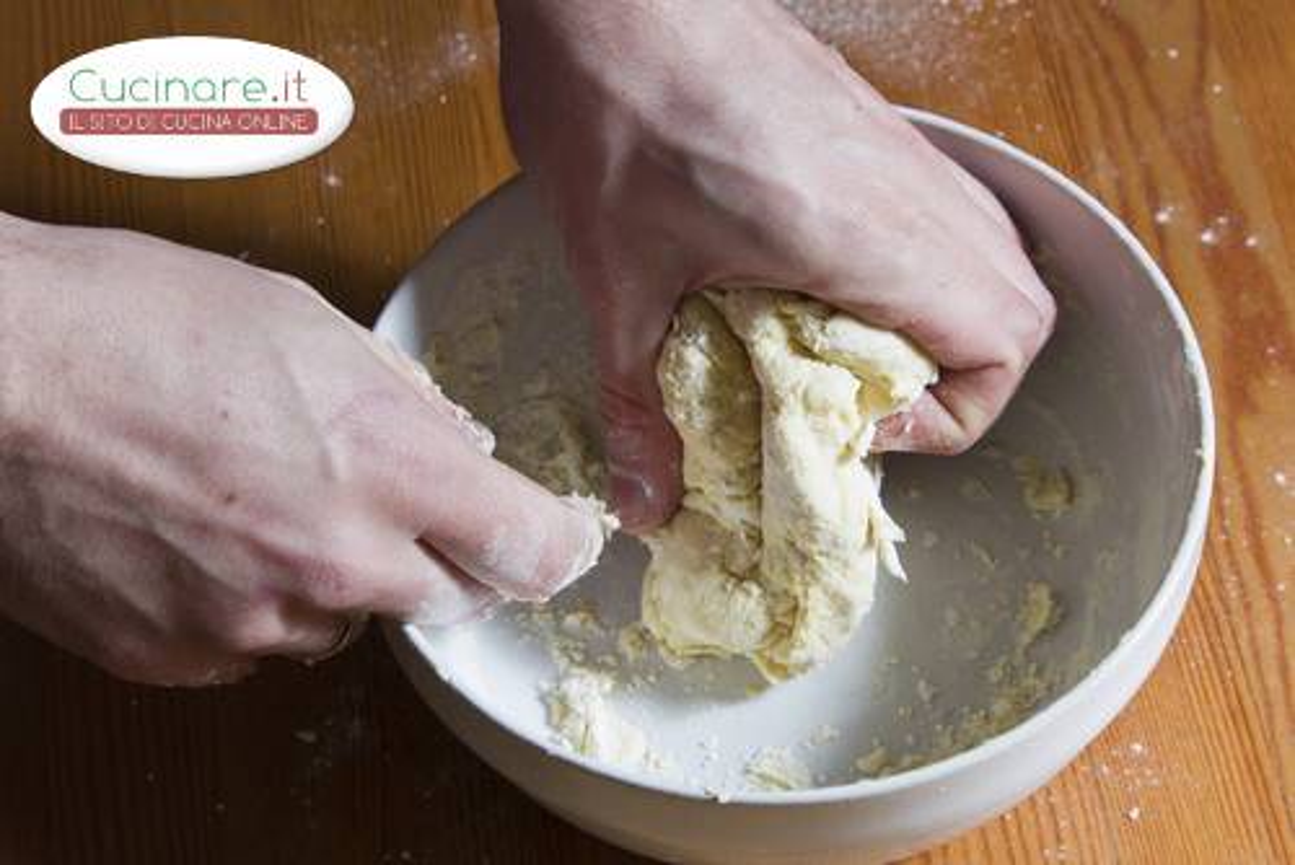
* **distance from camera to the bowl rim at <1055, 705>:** 774 millimetres
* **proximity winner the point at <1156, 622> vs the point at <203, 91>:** the point at <1156, 622>
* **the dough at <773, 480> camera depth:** 840 millimetres
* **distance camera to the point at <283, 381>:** 758 millimetres
